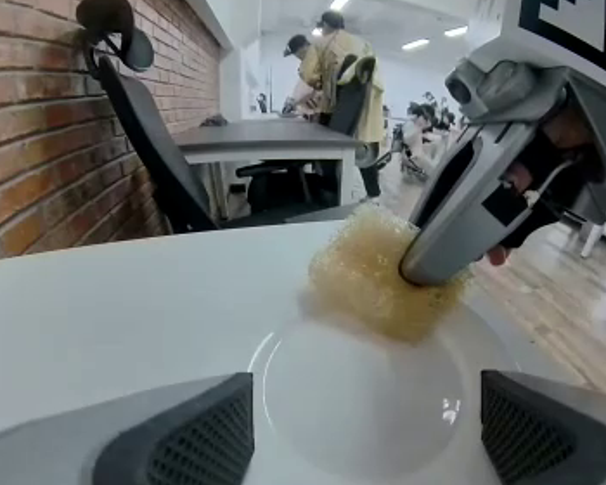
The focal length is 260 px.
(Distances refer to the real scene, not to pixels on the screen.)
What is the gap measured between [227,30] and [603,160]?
242.6 cm

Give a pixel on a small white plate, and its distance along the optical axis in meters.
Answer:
(362,404), 0.105 meters

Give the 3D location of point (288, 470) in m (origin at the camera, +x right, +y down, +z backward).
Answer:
(-0.010, 0.085, -0.081)

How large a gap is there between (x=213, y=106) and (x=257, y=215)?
1.579 meters

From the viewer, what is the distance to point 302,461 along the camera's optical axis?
8.4 cm

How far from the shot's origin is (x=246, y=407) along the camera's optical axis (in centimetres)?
7.8

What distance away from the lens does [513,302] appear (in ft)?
3.644

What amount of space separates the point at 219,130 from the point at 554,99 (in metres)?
1.503

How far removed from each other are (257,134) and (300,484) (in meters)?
1.227

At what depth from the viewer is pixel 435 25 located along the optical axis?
10.072 ft

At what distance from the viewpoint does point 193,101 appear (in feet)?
5.047

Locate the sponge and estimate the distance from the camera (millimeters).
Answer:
(369, 274), 146 millimeters

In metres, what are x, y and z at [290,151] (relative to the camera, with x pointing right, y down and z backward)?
(-0.057, -0.343, -0.987)

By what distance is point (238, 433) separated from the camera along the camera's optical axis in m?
0.072

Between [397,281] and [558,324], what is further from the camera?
[558,324]

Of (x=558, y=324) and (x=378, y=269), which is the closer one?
(x=378, y=269)

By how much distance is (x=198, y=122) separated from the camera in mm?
1686

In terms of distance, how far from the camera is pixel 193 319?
16.6 centimetres
